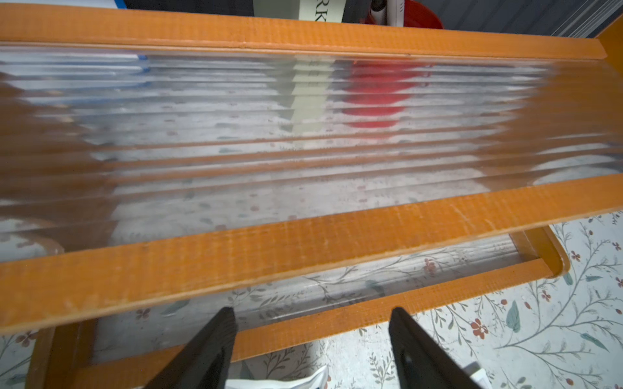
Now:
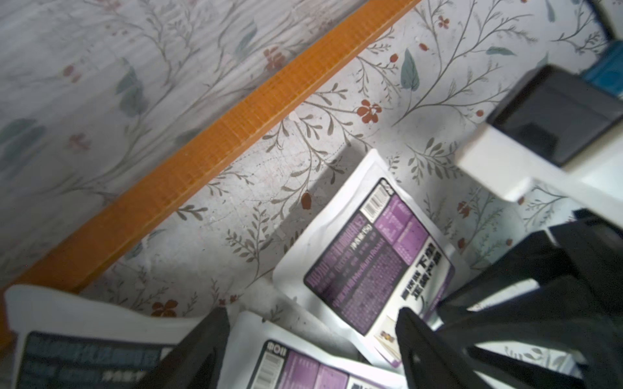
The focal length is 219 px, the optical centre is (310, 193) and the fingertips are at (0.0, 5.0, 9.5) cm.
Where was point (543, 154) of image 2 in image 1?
out of view
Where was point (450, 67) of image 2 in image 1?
[547, 330]
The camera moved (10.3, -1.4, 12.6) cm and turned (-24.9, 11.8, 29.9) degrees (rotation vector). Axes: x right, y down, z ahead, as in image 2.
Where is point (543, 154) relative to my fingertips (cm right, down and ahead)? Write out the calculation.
Match in image 1: out of view, so can't triangulate
Depth ≈ 8.0 cm
Right of the camera = (x − centre x) × depth / focal length = (543 − 310) × 8.0 / 219 = 8.5 cm
Down from the camera = (y − centre y) × depth / focal length = (154 − 193) × 8.0 / 219 = -1.4 cm
From the fingertips = (right, down, depth) − fingertips = (8.5, -1.4, 8.0) − (0.0, 5.0, 9.5) = (8.5, -6.4, -1.5) cm
Is that point where the fingertips would close? no
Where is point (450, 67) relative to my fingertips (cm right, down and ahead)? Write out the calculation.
Match in image 1: (547, 330)
Lens distortion: small, but non-square pixels can throw off triangulation
Depth ≈ 18.4 cm
Right of the camera ≈ 11.8 cm
Down from the camera ≈ -10.0 cm
From the fingertips = (right, down, depth) − fingertips = (11.8, -10.0, 18.4) − (0.0, 5.0, 9.5) = (11.8, -15.0, 8.9) cm
Is that point where the fingertips would close? no
